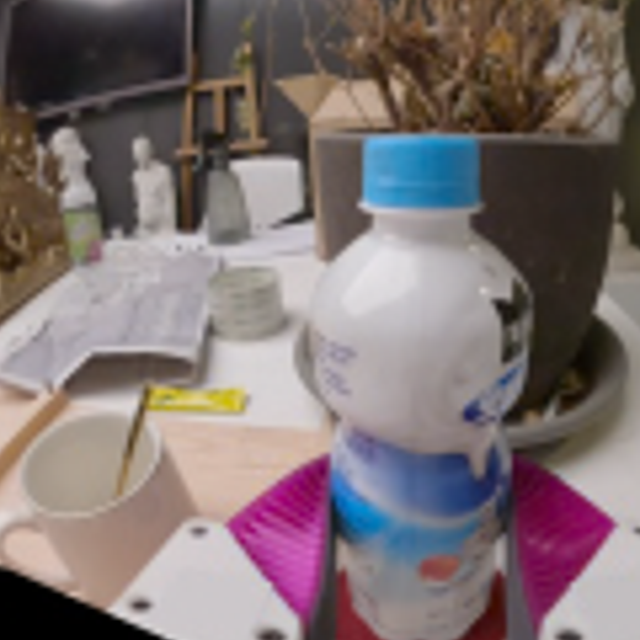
Question: Which sits further from the lens, the bottle at [413, 370] or the cup at [82, 498]?
Answer: The cup

Question: Is the surface at [77, 338] nearer the camera than the pot at [546, 248], or is it the reverse?
Answer: The pot at [546, 248]

Question: What's farther from the viewpoint: the surface at [178, 333] or the surface at [77, 72]?
Answer: The surface at [77, 72]

Question: What's the depth to the surface at [136, 109] (mm)?
Answer: Around 2324 millimeters

Question: How much distance separates the camera from the surface at [472, 344] (mm)?
Answer: Around 91 millimeters

Question: Next, the distance between the cup at [82, 498] and the pot at [546, 248]. Use mm.
Answer: Around 308 millimeters

